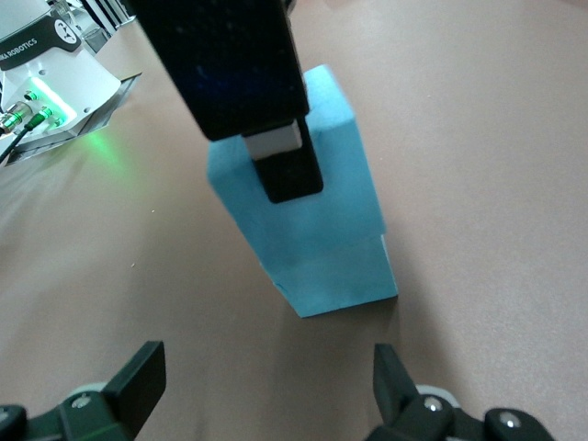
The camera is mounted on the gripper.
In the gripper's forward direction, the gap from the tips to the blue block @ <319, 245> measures 1.4 cm.
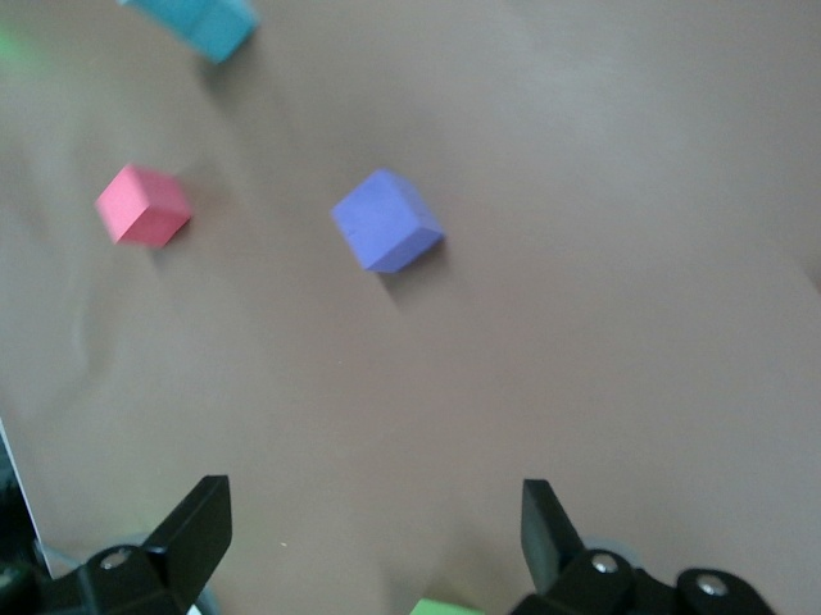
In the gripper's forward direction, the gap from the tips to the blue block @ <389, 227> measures 25.1 cm.
